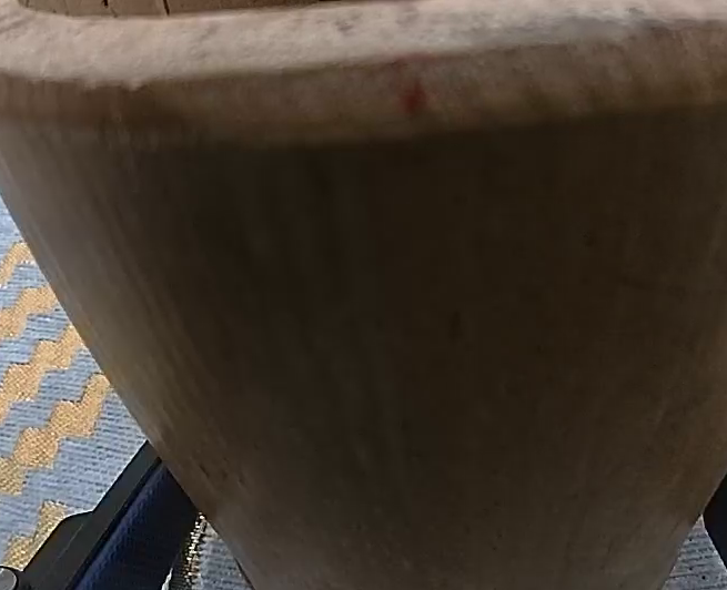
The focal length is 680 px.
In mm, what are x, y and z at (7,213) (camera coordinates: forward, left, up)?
(234, 136, 29)

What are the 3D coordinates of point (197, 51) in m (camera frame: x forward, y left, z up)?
(0.035, 0.009, 0.013)

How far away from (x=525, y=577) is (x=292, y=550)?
2.7 centimetres

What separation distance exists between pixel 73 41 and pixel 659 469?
0.206 feet

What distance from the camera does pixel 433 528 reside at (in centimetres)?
6.2

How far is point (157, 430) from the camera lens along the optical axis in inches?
2.84

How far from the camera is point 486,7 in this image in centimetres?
3.3

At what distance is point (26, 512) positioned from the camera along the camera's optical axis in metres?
0.150

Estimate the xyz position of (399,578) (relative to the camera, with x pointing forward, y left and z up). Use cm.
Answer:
(7.1, -0.3, -3.1)

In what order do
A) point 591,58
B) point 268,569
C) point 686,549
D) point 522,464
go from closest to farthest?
point 591,58 → point 522,464 → point 268,569 → point 686,549

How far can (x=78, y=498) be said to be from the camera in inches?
5.99

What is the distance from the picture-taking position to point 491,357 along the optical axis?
0.147 ft

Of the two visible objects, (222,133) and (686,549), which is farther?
(686,549)

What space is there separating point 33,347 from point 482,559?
0.539ft

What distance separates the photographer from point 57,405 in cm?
17.2

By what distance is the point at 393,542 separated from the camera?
64 millimetres

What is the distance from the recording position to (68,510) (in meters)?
0.150

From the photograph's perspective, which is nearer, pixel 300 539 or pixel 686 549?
pixel 300 539

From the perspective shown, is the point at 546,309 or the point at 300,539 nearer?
the point at 546,309

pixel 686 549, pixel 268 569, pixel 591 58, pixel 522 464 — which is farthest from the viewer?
pixel 686 549

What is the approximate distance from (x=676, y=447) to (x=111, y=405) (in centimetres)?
14.8

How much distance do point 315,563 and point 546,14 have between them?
2.52 inches

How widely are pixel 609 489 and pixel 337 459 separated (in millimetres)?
27
